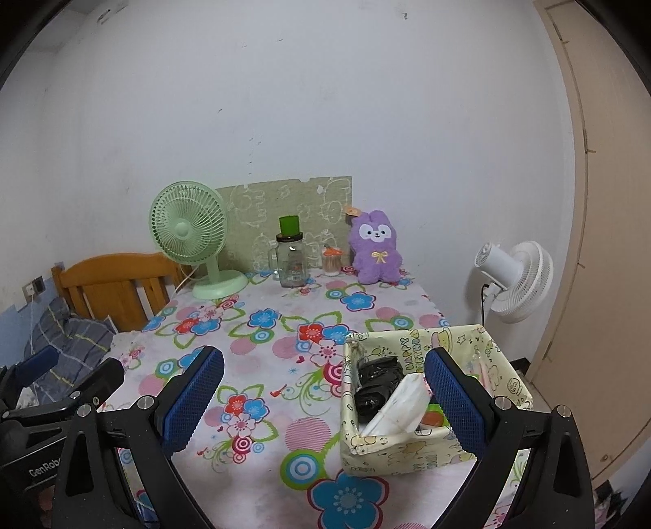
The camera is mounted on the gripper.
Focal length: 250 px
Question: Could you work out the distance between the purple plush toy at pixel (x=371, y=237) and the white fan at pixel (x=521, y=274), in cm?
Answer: Around 50.0 cm, point to point.

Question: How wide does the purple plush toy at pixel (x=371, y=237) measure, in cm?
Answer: It's about 12.0 cm across.

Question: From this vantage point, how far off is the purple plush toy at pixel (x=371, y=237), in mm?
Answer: That's 667 mm.

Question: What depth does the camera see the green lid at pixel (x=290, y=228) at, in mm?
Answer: Roughly 626 mm.

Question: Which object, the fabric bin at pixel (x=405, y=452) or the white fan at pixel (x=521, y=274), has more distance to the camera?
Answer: I'd go with the white fan.

